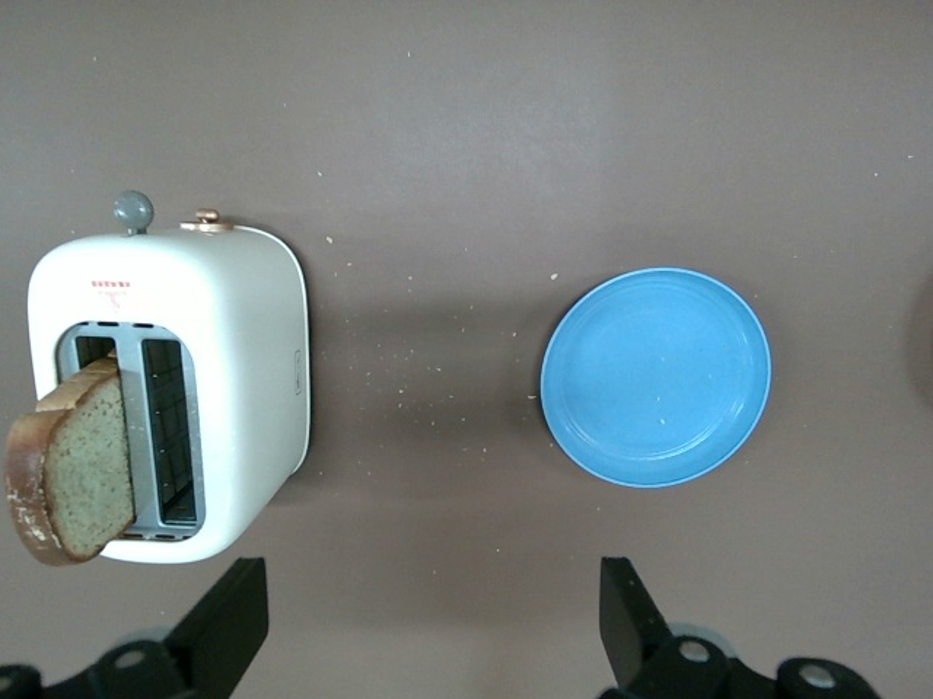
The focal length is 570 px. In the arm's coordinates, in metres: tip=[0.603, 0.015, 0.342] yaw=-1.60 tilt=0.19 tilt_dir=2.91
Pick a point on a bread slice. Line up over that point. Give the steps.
Bread slice: at (69, 487)
Spot straight below the gripper: (473, 320)
Offset right in the picture ≈ -0.222 m
Offset up in the picture ≈ -0.048 m
Picture right, in the arm's axes = (cos(yaw), sin(yaw)) = (cos(-1.60), sin(-1.60)) = (-0.029, -1.000)
Picture up, in the arm's axes = (-sin(yaw), cos(yaw)) = (1.000, -0.029)
Move = offset right * picture right + offset up * picture up = -0.222 * (-0.029, -1.000) + (-0.048) * (1.000, -0.029) = (-0.042, 0.223) m
New position = tip + move = (0.603, 0.015) + (-0.042, 0.223) = (0.561, 0.238) m
Distance to move = sqrt((-0.042)^2 + 0.223^2) = 0.227 m
Lined up before the move (within 0.02 m)? 0.227 >= 0.02, so no
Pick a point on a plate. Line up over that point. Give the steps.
Plate: at (656, 372)
Spot straight below the gripper: (473, 320)
Offset right in the picture ≈ 0.163 m
Offset up in the picture ≈ -0.047 m
Picture right, in the arm's axes = (cos(yaw), sin(yaw)) = (cos(-1.60), sin(-1.60)) = (-0.029, -1.000)
Picture up, in the arm's axes = (-sin(yaw), cos(yaw)) = (1.000, -0.029)
Move = offset right * picture right + offset up * picture up = 0.163 * (-0.029, -1.000) + (-0.047) * (1.000, -0.029) = (-0.052, -0.162) m
New position = tip + move = (0.603, 0.015) + (-0.052, -0.162) = (0.551, -0.147) m
Distance to move = sqrt((-0.052)^2 + (-0.162)^2) = 0.170 m
Lined up before the move (within 0.02 m)? 0.170 >= 0.02, so no
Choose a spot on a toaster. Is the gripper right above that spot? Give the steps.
Toaster: at (198, 302)
Spot straight below the gripper: (473, 320)
Offset right in the picture ≈ -0.161 m
Offset up in the picture ≈ 0.046 m
Picture right, in the arm's axes = (cos(yaw), sin(yaw)) = (cos(-1.60), sin(-1.60)) = (-0.029, -1.000)
Picture up, in the arm's axes = (-sin(yaw), cos(yaw)) = (1.000, -0.029)
Move = offset right * picture right + offset up * picture up = -0.161 * (-0.029, -1.000) + 0.046 * (1.000, -0.029) = (0.051, 0.160) m
New position = tip + move = (0.603, 0.015) + (0.051, 0.160) = (0.654, 0.175) m
Distance to move = sqrt(0.051^2 + 0.160^2) = 0.168 m
Lined up (within 0.02 m)? 0.168 >= 0.02, so no
